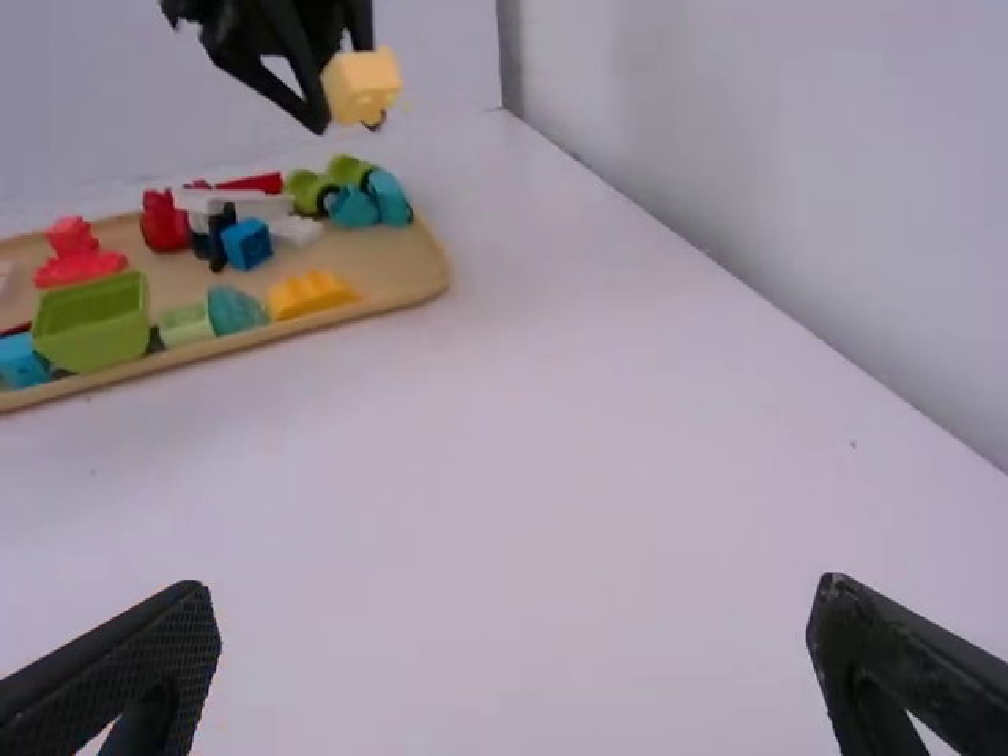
Q: How broad is the light yellow block at (363, 82) (m)? Tell me briefly.
A: Something like 0.038 metres.
Q: Report the depth value at the light yellow block at (363, 82). [m] Tell me briefly.
A: Close to 0.299 metres.
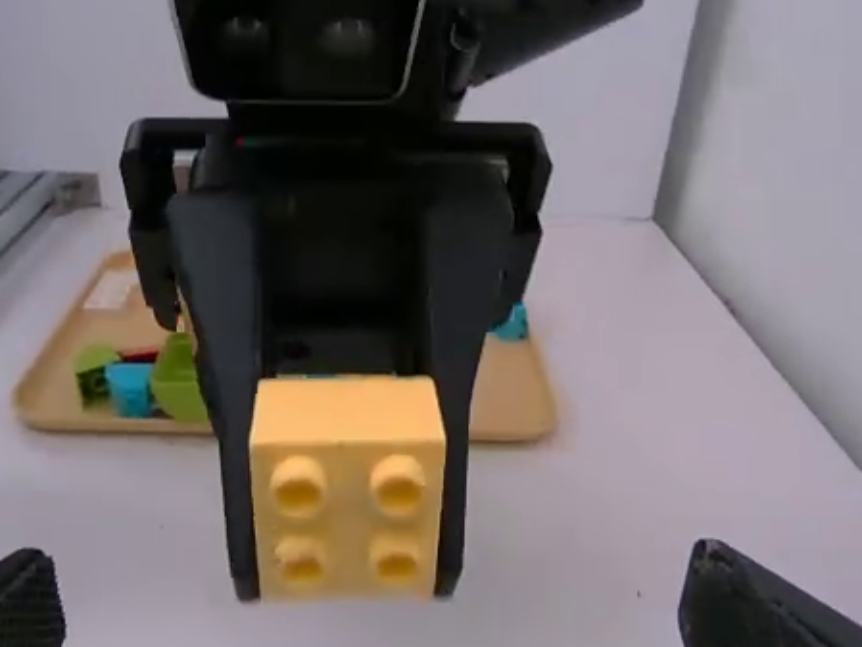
Q: How broad is the studded yellow block (m)? Tell me briefly.
A: Something like 0.030 metres.
Q: Report the depth value at the studded yellow block. [m] Tell me briefly.
A: Close to 0.118 metres.
